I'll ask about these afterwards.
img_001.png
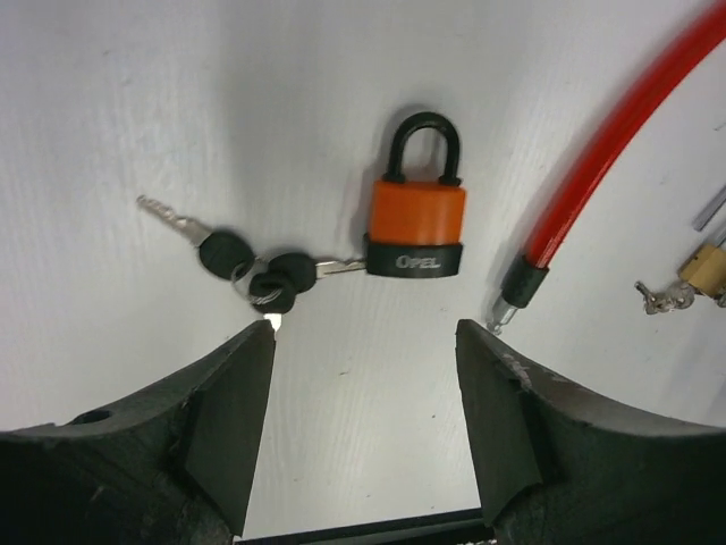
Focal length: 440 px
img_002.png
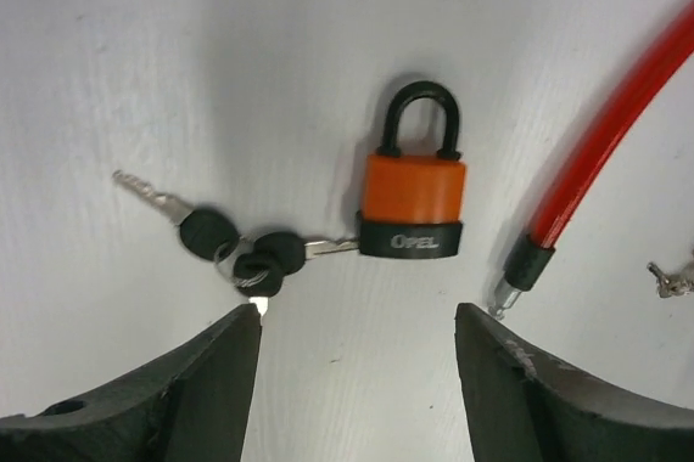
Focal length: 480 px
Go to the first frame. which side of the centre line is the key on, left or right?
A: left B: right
A
